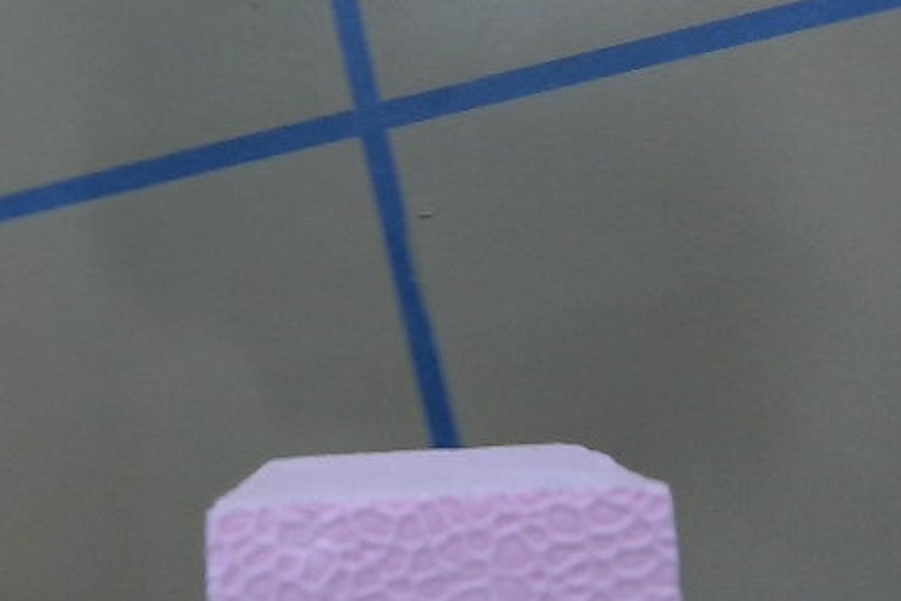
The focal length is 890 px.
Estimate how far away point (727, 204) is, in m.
0.303
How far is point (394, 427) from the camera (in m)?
0.316
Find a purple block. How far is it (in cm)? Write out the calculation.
Location: (508, 565)
Opposite edges: (208, 564), (677, 564)
Apparent span = 677 − 208 = 469 px
Real span ≈ 6.4 cm
Depth = focal length × real span ÷ apparent span = 890 × 6.4 ÷ 469 = 12.1 cm
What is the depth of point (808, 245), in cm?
29.7
